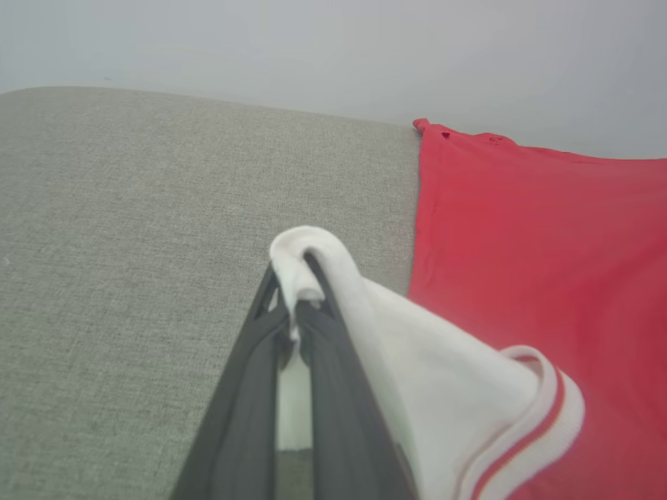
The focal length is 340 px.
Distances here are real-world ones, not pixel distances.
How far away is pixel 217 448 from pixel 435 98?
578 mm

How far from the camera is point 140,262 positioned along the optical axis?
0.181m

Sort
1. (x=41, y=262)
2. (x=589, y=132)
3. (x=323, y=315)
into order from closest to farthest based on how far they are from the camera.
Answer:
(x=323, y=315)
(x=41, y=262)
(x=589, y=132)

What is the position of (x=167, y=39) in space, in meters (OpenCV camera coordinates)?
(-0.247, -0.313, 0.475)

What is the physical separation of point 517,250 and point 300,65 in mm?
409

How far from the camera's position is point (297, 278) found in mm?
85

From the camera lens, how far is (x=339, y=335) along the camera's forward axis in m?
0.075

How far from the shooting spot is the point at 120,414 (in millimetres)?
132

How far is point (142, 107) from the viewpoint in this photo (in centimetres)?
32.2

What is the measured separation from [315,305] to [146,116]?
0.315 metres

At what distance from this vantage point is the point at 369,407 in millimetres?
62

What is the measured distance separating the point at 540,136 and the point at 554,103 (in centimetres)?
5.6

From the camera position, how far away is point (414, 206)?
257 mm

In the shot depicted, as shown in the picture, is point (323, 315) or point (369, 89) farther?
point (369, 89)

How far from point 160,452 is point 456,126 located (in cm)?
58.7

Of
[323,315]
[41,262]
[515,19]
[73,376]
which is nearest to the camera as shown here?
[323,315]

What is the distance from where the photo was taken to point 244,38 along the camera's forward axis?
475mm

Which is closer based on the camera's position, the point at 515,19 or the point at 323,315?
the point at 323,315

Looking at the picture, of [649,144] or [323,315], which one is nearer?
[323,315]

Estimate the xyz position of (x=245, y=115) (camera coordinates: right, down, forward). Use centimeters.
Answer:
(-9.2, -14.1, 34.7)

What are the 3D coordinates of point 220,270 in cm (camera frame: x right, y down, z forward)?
(-6.3, 1.1, 18.6)

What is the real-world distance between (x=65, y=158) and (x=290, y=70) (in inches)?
14.36

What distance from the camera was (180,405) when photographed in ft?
0.451
